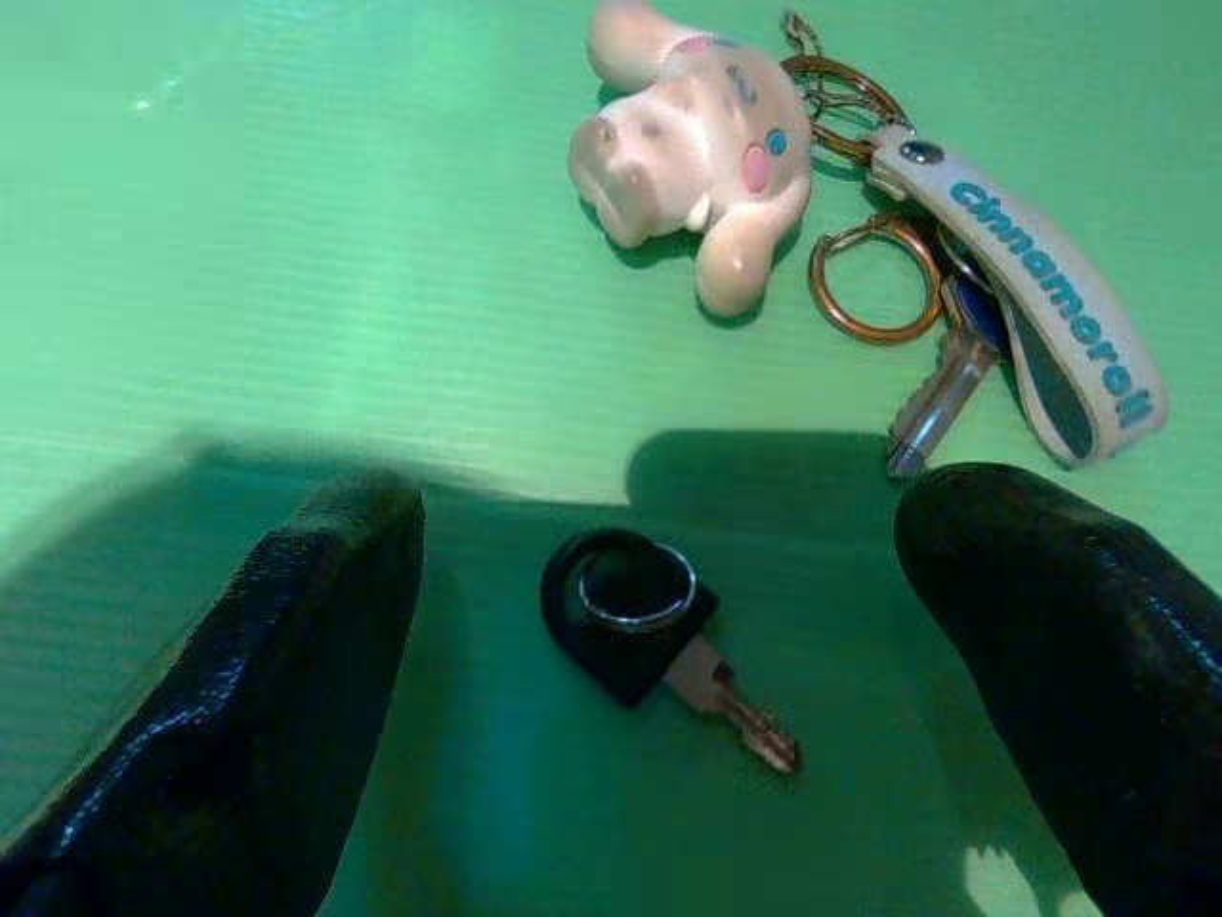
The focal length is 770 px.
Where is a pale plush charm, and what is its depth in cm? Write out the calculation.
Position in the image: (678, 134)
Edge pixels: (586, 120), (804, 211)
Apparent size = √((804 - 586)² + (211 - 120)²) = 236 px
Physical size ≈ 3.7 cm
Distance from the camera = focal length × physical size / apparent size = 770 × 3.7 / 236 = 12.1 cm
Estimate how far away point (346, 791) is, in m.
0.076
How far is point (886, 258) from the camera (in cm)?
13.5
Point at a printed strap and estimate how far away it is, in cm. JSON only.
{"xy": [1041, 308], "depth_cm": 11.2}
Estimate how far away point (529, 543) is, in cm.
11.3
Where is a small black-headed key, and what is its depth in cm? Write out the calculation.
Position in the image: (631, 602)
Edge pixels: (566, 544), (794, 772)
Apparent size = √((794 - 566)² + (772 - 544)²) = 322 px
Physical size ≈ 4.3 cm
Distance from the camera = focal length × physical size / apparent size = 770 × 4.3 / 322 = 10.3 cm
